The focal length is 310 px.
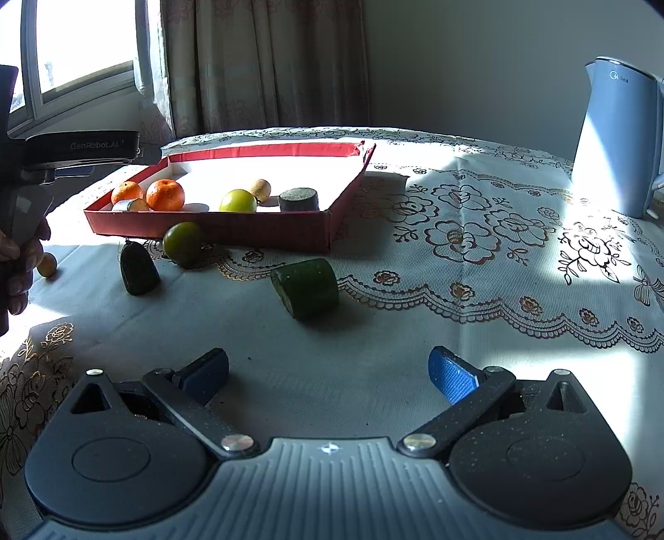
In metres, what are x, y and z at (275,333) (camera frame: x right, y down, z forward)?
(-0.031, 0.033, 0.176)

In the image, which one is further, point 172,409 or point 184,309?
point 184,309

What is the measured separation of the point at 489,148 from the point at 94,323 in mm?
620

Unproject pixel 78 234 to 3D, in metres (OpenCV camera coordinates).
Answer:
(-0.338, -0.058, 0.316)

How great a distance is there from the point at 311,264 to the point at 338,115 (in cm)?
118.1

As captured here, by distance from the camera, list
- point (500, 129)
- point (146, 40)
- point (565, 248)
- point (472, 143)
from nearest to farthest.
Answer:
point (565, 248) → point (472, 143) → point (146, 40) → point (500, 129)

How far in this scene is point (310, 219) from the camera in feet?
0.723

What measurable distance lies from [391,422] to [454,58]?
4.137 feet

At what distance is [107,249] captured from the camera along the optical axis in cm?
27.3

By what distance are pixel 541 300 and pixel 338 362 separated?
0.149 m

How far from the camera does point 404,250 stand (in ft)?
0.768

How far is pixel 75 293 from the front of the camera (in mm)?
214

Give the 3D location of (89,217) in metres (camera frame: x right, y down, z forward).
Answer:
(-0.289, -0.071, 0.287)

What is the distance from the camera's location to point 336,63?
1019 mm

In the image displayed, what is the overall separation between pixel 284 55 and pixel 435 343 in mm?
1025

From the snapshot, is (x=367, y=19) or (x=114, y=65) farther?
(x=367, y=19)

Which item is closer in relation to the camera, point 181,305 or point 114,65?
point 181,305

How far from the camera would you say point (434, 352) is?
5.35 inches

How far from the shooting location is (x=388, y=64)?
1.051 m

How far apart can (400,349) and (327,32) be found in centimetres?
124.2

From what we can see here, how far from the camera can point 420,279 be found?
8.05 inches

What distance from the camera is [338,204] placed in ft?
0.787

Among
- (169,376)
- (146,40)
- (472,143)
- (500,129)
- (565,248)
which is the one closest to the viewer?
(169,376)
